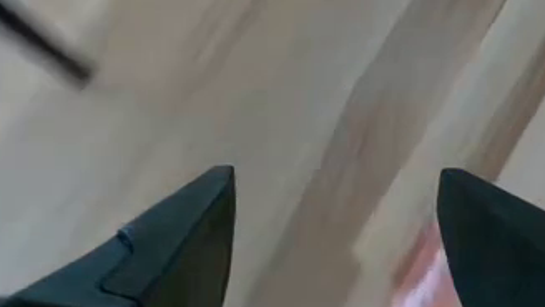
Input: Pixel 472,218 or pixel 138,150: which one is nearer the camera?
Output: The nearer one is pixel 472,218.
Input: In this picture, how far from the camera is pixel 70,27, in inches?
Output: Looks like 11.2 inches.
Input: What is the direct line distance between pixel 215,239 and pixel 309,116, in inches?
Output: ~7.7 inches
Input: whats closer to the camera pixel 215,239 or pixel 387,158
Output: The nearer one is pixel 215,239.
Input: Determine the distance from pixel 387,158 to pixel 472,218. (in inches)
Output: It comes to 7.5 inches.
Input: Camera distance of pixel 318,249, in inches?
Output: Somewhere near 10.8 inches.
